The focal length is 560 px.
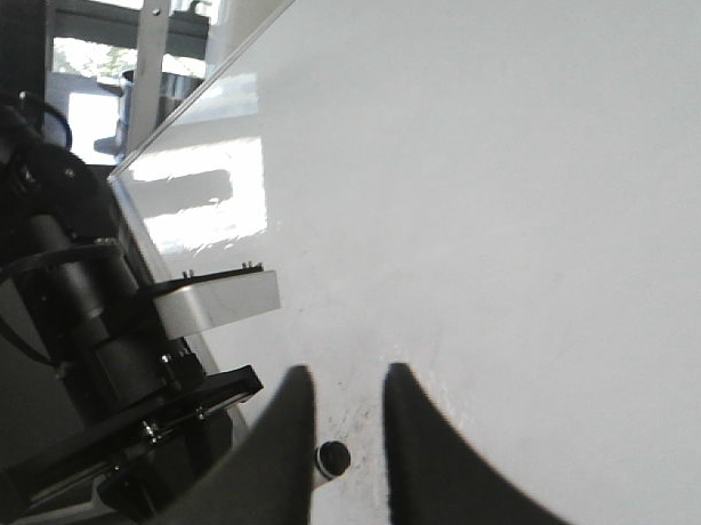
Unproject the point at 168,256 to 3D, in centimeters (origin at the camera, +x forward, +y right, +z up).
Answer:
(67.7, -22.0, 0.8)

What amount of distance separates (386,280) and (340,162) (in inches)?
6.81

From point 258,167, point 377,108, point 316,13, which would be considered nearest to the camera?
point 377,108

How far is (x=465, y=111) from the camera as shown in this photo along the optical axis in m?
0.52

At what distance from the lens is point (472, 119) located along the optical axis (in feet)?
1.66

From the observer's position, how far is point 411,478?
2.94 inches

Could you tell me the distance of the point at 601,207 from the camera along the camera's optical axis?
0.39 meters

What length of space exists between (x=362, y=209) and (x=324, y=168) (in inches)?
3.66

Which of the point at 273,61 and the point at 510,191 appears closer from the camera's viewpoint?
the point at 510,191

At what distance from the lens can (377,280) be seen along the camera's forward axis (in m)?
0.47

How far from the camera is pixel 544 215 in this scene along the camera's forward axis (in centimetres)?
41.4

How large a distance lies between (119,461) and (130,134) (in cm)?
78.2

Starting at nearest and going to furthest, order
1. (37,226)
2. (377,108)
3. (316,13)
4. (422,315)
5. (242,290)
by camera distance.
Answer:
(242,290), (37,226), (422,315), (377,108), (316,13)

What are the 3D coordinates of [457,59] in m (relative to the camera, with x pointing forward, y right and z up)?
(0.558, 0.107, 0.203)

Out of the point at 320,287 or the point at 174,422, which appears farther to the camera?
the point at 320,287

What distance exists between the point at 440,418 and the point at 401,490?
0.01m

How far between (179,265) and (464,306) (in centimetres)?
37.2

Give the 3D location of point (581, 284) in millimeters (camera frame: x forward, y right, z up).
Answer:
(372, 153, -15)

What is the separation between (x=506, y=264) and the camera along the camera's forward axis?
0.41 meters

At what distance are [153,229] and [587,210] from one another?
54.0 cm

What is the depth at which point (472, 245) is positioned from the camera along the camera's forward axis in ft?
1.44

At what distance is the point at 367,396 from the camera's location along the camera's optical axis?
420 millimetres

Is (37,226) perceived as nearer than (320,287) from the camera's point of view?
Yes
